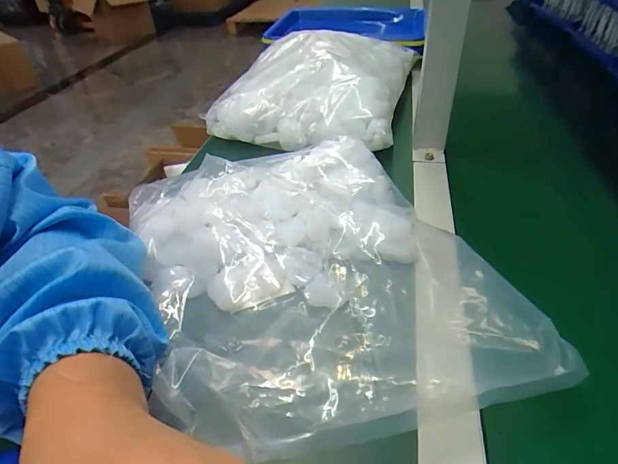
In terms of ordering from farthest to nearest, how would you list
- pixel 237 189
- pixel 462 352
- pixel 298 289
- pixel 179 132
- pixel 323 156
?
pixel 179 132 → pixel 323 156 → pixel 237 189 → pixel 298 289 → pixel 462 352

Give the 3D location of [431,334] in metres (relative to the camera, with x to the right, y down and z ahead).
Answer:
(0.093, 0.078, 0.293)

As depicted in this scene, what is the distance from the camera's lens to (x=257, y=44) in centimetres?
225.9

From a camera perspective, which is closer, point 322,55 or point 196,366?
point 196,366

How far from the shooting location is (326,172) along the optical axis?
41.3cm

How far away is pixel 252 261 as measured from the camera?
0.319 metres

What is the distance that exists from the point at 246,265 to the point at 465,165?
0.343m

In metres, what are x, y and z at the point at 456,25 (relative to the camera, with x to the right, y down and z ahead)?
(0.148, -0.208, 0.389)

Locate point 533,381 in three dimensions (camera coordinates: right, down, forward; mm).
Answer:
(139, 92, 238)

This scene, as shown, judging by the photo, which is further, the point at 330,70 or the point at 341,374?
the point at 330,70

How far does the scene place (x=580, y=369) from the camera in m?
0.242

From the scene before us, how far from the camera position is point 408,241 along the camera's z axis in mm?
349

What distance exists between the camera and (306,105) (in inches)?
20.13

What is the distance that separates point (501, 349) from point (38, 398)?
0.281m

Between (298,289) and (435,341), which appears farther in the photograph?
(298,289)

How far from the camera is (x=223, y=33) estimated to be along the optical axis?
8.187ft

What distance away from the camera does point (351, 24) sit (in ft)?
3.043

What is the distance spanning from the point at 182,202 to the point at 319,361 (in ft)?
0.807

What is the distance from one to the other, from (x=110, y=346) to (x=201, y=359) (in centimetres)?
8.0

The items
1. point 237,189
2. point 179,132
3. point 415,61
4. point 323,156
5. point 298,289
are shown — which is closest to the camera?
point 298,289

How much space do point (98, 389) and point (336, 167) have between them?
0.299 metres

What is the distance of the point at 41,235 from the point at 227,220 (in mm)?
139

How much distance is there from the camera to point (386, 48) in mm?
636
